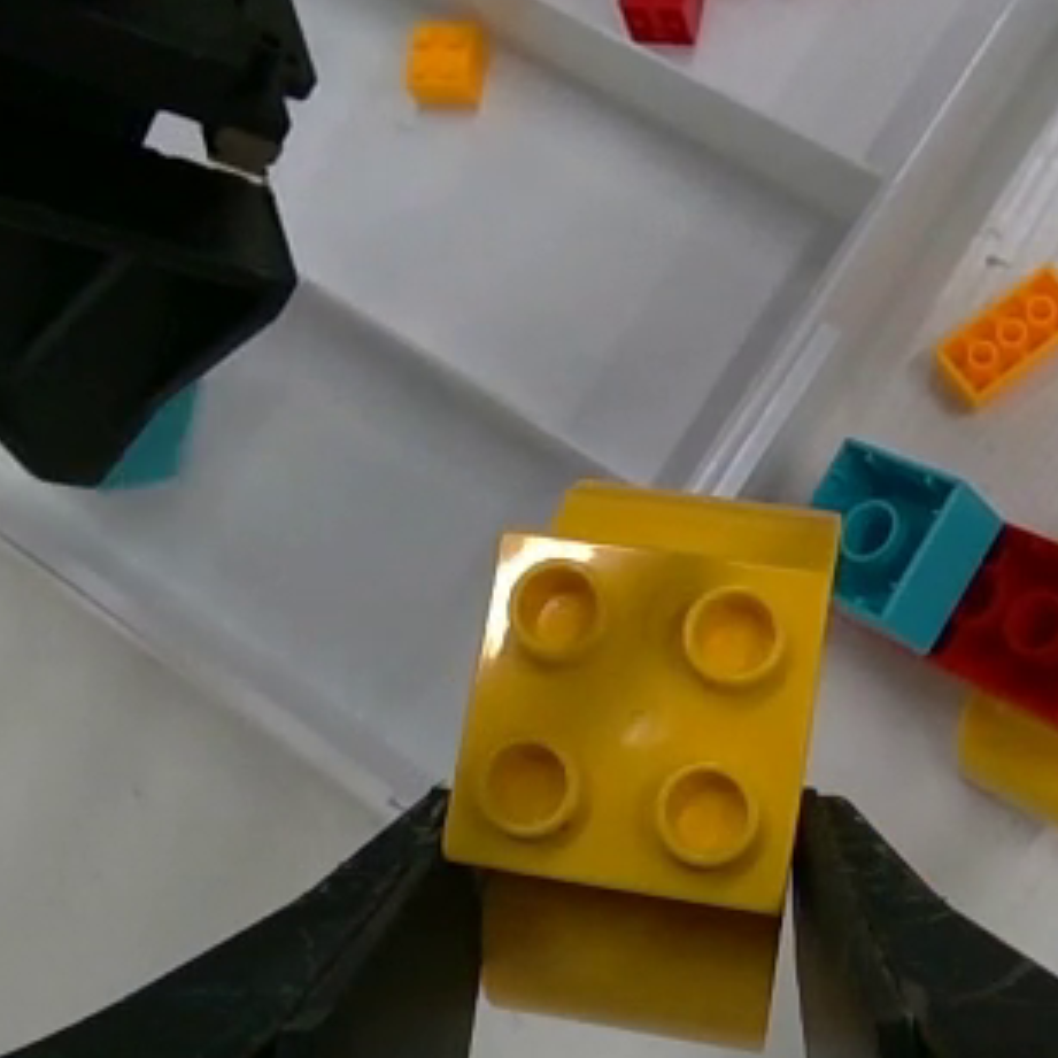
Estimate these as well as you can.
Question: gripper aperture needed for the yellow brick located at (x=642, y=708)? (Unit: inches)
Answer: Best guess: 1.2 inches.

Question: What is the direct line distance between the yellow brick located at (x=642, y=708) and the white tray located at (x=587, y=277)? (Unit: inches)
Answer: They're about 8.4 inches apart.

